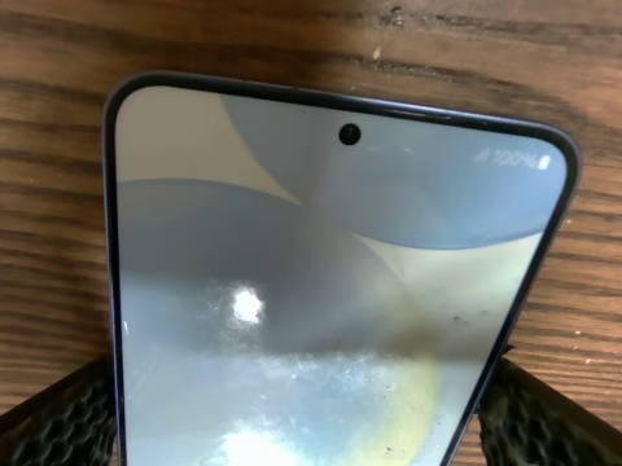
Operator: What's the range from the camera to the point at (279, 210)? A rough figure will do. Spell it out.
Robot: Seven centimetres.
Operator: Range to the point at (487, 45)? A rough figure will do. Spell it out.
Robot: Seven centimetres.
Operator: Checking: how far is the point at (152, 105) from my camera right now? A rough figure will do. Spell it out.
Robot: Six centimetres.
